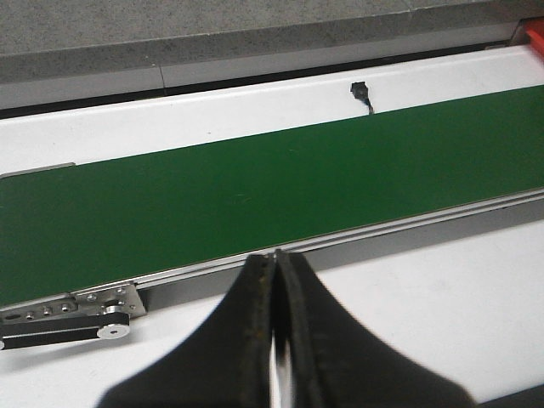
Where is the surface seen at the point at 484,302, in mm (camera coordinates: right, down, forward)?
(213, 118, 424)

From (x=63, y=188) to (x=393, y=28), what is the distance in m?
0.498

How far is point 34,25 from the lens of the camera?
0.566 metres

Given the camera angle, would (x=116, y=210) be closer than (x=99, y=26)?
Yes

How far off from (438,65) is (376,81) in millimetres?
114

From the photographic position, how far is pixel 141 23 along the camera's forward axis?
573 millimetres

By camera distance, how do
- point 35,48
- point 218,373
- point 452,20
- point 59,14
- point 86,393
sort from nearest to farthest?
point 218,373 → point 86,393 → point 35,48 → point 59,14 → point 452,20

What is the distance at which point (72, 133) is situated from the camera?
57.3cm

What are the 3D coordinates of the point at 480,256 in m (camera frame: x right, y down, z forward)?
(0.227, 0.077, 0.458)

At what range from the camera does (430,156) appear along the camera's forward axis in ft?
1.500

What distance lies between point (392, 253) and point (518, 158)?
0.562ft

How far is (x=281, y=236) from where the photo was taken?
1.286 ft

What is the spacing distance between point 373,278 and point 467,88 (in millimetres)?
375

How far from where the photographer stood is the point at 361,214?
407 mm

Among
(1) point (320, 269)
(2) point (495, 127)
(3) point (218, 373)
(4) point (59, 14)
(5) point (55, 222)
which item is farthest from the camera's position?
(4) point (59, 14)

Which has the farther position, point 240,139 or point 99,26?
point 99,26

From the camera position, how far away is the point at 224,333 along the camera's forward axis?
7.5cm

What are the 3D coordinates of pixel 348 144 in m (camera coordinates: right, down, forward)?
(0.086, -0.045, 0.468)

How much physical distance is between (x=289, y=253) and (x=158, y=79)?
549mm

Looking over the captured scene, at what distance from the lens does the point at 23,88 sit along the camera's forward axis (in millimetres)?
570

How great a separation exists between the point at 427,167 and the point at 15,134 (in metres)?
0.530

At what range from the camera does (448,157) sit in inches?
17.97

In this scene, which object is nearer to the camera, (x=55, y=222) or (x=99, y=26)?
(x=55, y=222)
